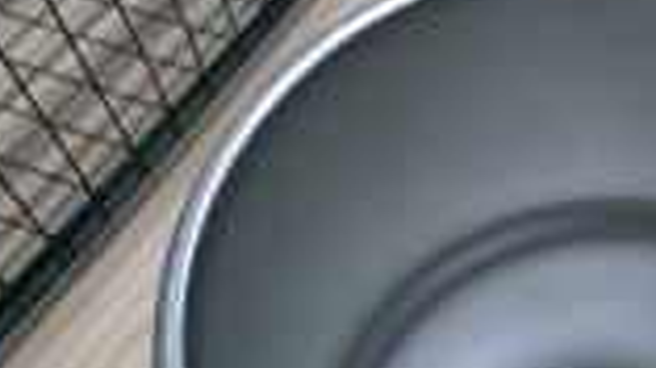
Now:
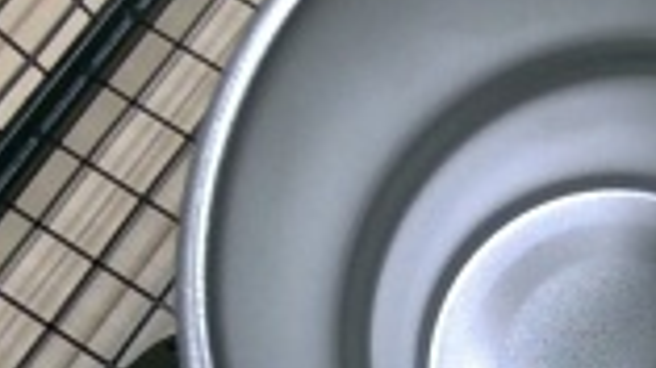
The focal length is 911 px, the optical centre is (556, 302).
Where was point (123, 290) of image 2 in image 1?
out of view
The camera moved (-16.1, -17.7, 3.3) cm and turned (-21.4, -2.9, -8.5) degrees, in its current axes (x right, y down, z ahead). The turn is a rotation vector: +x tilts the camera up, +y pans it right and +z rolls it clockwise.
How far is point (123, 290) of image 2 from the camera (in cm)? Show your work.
Match in image 1: out of view, so can't triangulate
Depth ≈ 15.8 cm
